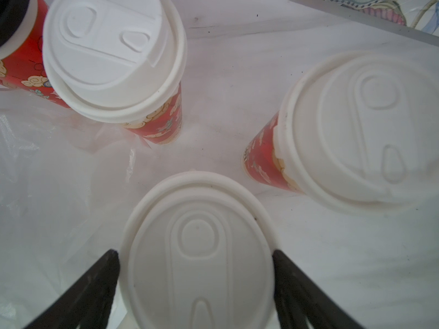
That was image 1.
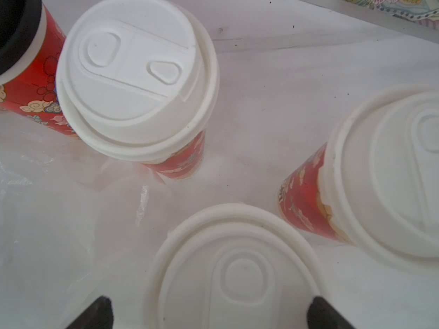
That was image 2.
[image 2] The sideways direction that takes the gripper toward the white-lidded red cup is left.
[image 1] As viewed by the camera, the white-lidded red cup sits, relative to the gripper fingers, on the right.
